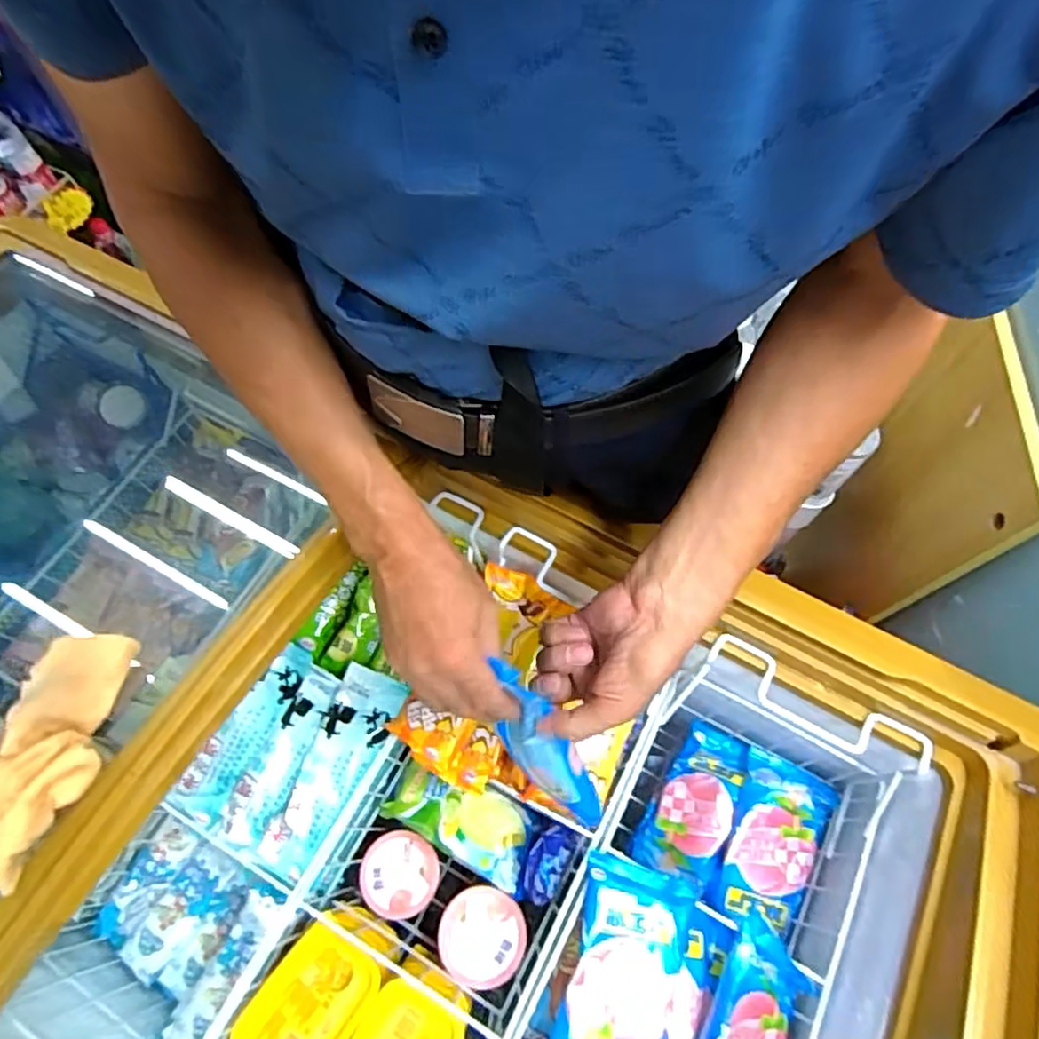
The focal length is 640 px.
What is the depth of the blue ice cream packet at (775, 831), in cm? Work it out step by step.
Edge pixels: (790, 762), (736, 923)
Physical size ≈ 17.4 cm
Size in pixels = √((790 - 736)² + (923 - 762)²) = 170 px
Depth = focal length · physical size / size in pixels = 640 · 17.4 / 170 = 65.5 cm
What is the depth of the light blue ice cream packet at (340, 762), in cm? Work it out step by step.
Edge pixels: (385, 674), (281, 879)
Physical size ≈ 21.5 cm
Size in pixels = √((385 - 281)² + (879 - 674)²) = 230 px
Depth = focal length · physical size / size in pixels = 640 · 21.5 / 230 = 59.8 cm
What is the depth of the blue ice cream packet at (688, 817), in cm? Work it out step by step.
Edge pixels: (729, 734), (661, 871)
Physical size ≈ 16.6 cm
Size in pixels = √((729 - 661)² + (871 - 734)²) = 153 px
Depth = focal length · physical size / size in pixels = 640 · 16.6 / 153 = 69.4 cm
